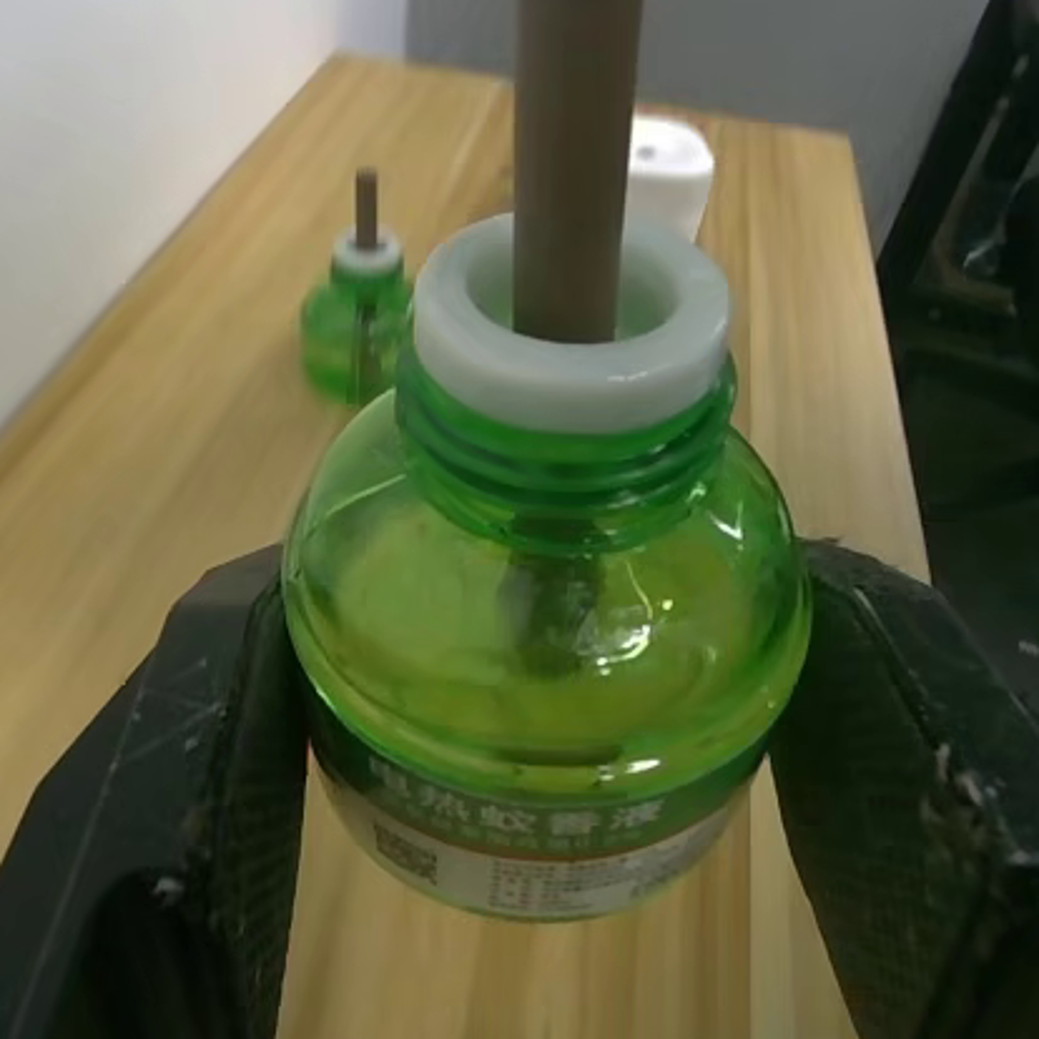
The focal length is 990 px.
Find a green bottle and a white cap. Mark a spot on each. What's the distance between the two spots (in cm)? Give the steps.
Green bottle: at (550, 586), depth ≈ 6.9 cm
White cap: at (623, 385), depth ≈ 6.1 cm
Gap across the image ≈ 1.4 cm
Depth gap = 6.9 - 6.1 = 0.8 cm
Distance = √(gap across the image² + depth gap²) = √(1.4² + 0.8²) = 1.6 cm
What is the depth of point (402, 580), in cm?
7.2
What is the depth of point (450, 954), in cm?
22.3
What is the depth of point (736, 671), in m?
0.07
